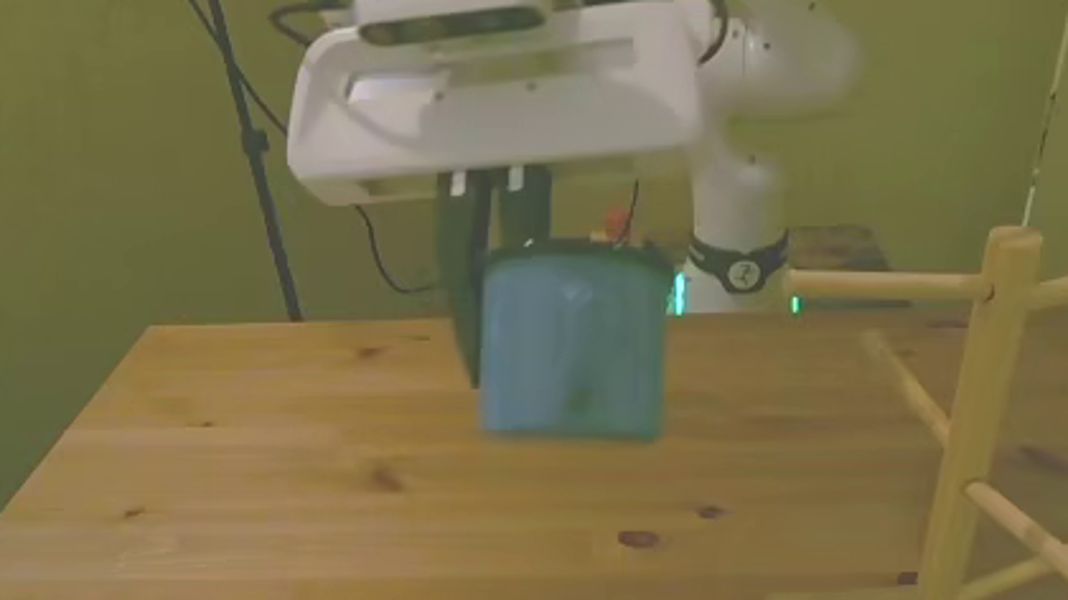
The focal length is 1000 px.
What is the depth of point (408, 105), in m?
0.47
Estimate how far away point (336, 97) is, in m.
0.48
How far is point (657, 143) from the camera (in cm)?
44.9
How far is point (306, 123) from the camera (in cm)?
48.0
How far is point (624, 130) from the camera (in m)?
0.44
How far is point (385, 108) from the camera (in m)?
0.47
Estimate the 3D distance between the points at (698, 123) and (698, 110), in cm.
0.6
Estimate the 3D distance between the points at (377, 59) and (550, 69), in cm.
9.0
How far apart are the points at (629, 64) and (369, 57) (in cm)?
13.1
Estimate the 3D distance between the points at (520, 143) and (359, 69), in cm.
9.5
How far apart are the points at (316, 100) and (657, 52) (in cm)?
16.6
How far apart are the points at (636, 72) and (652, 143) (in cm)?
3.2
